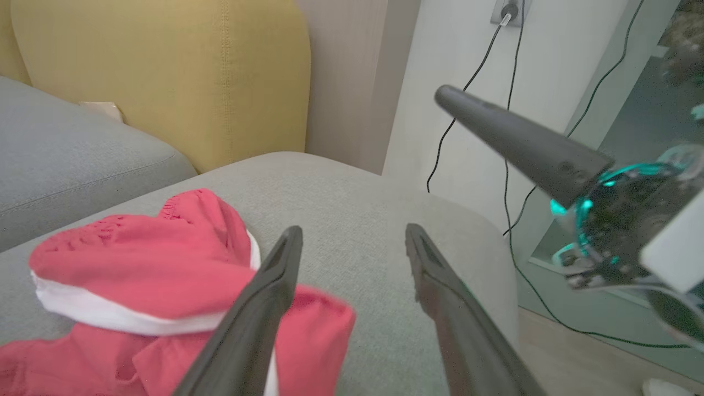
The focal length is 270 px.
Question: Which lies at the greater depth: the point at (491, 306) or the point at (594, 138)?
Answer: The point at (594, 138).

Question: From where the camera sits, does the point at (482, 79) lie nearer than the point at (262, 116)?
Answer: No.

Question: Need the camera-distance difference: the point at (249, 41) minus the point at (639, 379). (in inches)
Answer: -6 inches.

